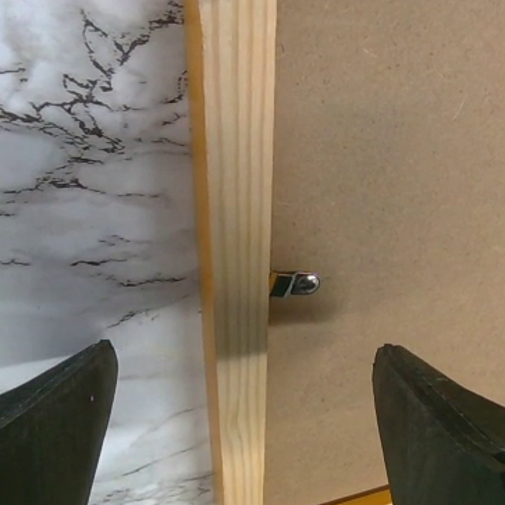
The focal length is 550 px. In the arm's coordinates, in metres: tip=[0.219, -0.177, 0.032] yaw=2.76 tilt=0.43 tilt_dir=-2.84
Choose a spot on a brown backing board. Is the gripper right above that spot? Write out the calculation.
Brown backing board: at (494, 143)
Where the gripper would land: (240, 344)
Error right in the picture ≈ 0.081 m
Error up in the picture ≈ 0.046 m
Picture right, in the arm's axes = (cos(yaw), sin(yaw)) = (cos(2.76), sin(2.76)) = (-0.928, 0.372)
Picture up, in the arm's axes = (-sin(yaw), cos(yaw)) = (-0.372, -0.928)
Move = error right × picture right + error up × picture up = 0.081 × (-0.928, 0.372) + 0.046 × (-0.372, -0.928) = (-0.092, -0.013) m
New position = tip + move = (0.219, -0.177) + (-0.092, -0.013) = (0.127, -0.190) m
Length of the move = √((-0.092)² + (-0.013)²) = 0.093 m
Lined up (within 0.02 m)? 0.093 ≥ 0.02, so no
